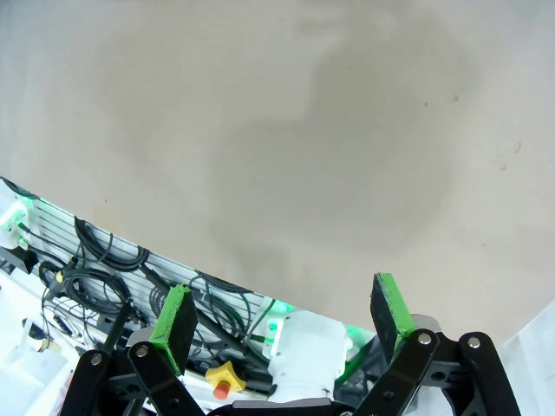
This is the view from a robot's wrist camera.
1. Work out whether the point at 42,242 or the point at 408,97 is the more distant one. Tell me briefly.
The point at 42,242, I'd say.
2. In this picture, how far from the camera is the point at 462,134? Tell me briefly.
Roughly 22.6cm.
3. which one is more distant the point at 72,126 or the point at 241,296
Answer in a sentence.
The farther one is the point at 241,296.
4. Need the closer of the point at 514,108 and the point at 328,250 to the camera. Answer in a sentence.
The point at 514,108 is the nearer one.
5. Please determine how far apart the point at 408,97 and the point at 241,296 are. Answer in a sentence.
My estimate is 50.1cm.
